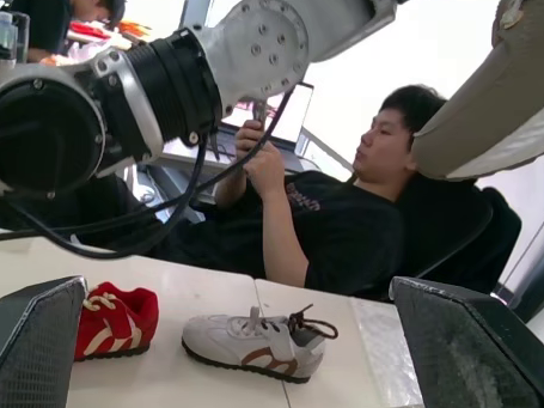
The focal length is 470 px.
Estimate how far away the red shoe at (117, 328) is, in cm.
51.3
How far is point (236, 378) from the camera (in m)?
0.539
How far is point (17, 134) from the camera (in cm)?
24.7
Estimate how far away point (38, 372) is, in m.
0.077
